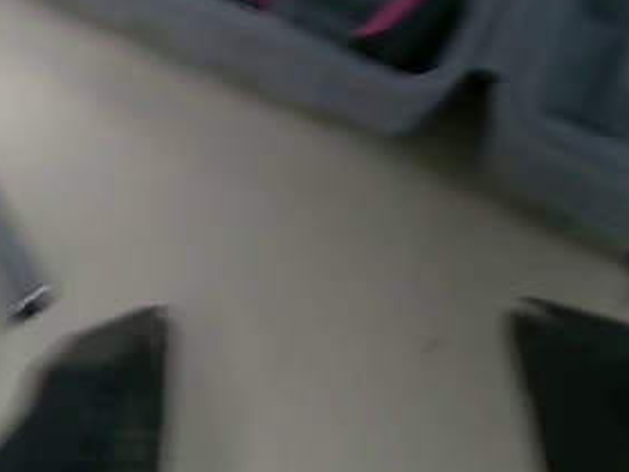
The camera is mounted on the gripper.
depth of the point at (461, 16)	21.0 centimetres
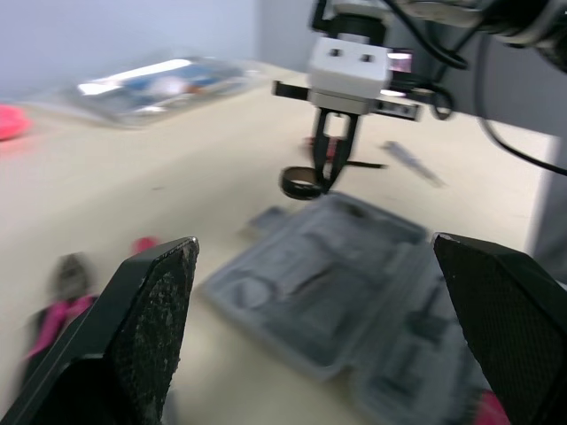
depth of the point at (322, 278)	28.4 centimetres
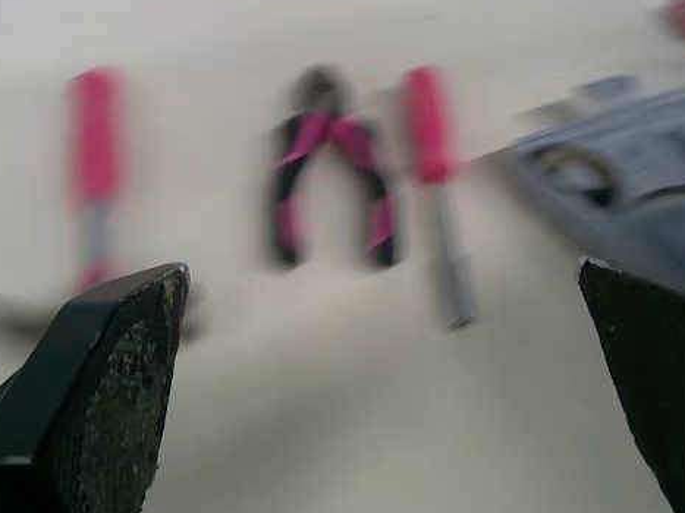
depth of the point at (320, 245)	24.0 centimetres
